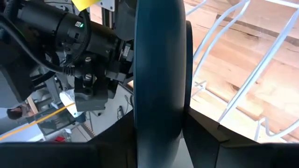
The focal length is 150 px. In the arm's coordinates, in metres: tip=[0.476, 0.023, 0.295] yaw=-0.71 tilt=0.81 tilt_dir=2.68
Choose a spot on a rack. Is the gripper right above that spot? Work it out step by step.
Rack: at (243, 70)
Spot straight below the gripper: (267, 40)
Gap right in the image ~ -0.024 m
Gap up in the image ~ -0.070 m
Image right, in the arm's axes = (cos(yaw), sin(yaw)) = (cos(-0.71), sin(-0.71)) = (0.758, -0.652)
Image up, in the arm's axes = (-sin(yaw), cos(yaw)) = (0.652, 0.758)
Move = gap right * image right + gap up * image up = -0.024 * (0.758, -0.652) + (-0.070) * (0.652, 0.758) = (-0.064, -0.037) m
New position = tip + move = (0.476, 0.023) + (-0.064, -0.037) = (0.412, -0.014) m
Length of the move = sqrt((-0.064)**2 + (-0.037)**2) = 0.074 m
Lined up (within 0.02 m)? 0.074 >= 0.02, so no
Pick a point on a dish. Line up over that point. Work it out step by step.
Dish: at (158, 70)
Spot straight below the gripper: (267, 40)
Gap right in the image ~ 0.008 m (as if seen from straight overhead; perspective puts the point's pixel left of the landing spot)
Gap up in the image ~ 0.041 m (as if seen from straight overhead; perspective puts the point's pixel below the landing spot)
Image right, in the arm's axes = (cos(yaw), sin(yaw)) = (cos(-0.71), sin(-0.71)) = (0.758, -0.652)
Image up, in the arm's axes = (-sin(yaw), cos(yaw)) = (0.652, 0.758)
Move = gap right * image right + gap up * image up = 0.008 * (0.758, -0.652) + 0.041 * (0.652, 0.758) = (0.033, 0.026) m
New position = tip + move = (0.476, 0.023) + (0.033, 0.026) = (0.509, 0.049) m
Length of the move = sqrt(0.033**2 + 0.026**2) = 0.042 m
Lined up to begin with (within 0.02 m)? 0.042 >= 0.02, so no
